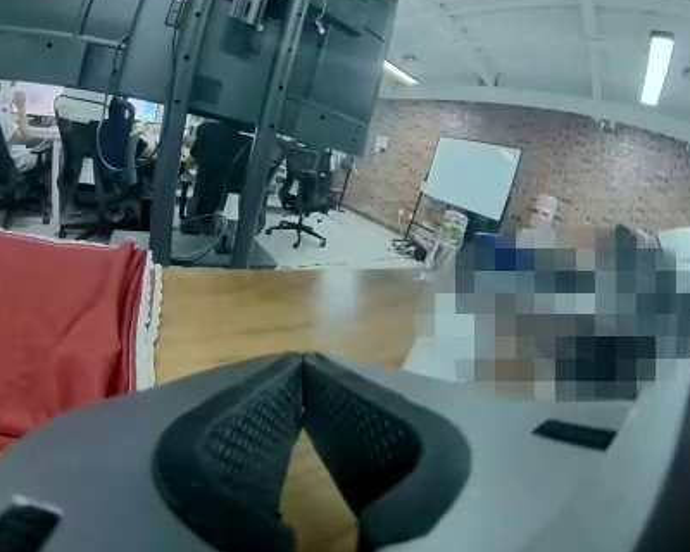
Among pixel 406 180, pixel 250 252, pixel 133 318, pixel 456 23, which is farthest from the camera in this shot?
pixel 406 180

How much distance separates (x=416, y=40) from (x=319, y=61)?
3792mm

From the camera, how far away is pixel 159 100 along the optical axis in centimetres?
42.4

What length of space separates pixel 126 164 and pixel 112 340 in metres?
1.78

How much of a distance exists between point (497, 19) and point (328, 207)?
302.0 centimetres

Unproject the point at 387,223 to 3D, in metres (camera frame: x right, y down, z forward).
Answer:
(0.872, -1.047, 5.245)

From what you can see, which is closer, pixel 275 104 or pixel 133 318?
pixel 133 318

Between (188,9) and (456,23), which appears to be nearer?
(188,9)

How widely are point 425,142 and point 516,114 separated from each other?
1672mm

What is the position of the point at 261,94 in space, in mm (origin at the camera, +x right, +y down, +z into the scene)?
(-213, -481, 558)

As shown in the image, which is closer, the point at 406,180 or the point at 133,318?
the point at 133,318

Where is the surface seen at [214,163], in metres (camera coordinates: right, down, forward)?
(-0.740, -0.633, 1.269)

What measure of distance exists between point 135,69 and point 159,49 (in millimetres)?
76

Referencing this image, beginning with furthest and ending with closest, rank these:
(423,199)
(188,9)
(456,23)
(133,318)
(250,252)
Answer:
(423,199) > (456,23) > (250,252) > (188,9) > (133,318)

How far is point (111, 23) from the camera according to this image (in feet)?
0.86

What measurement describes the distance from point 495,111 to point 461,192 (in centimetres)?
160.9

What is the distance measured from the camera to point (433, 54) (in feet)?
10.53

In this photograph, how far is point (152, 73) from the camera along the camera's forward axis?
1.236 ft

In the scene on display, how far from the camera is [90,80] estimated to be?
30.3 cm

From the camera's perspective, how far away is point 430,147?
172.14 inches

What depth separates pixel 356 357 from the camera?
1.181 ft

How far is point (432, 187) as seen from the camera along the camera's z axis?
3836mm

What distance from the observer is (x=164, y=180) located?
0.45 meters
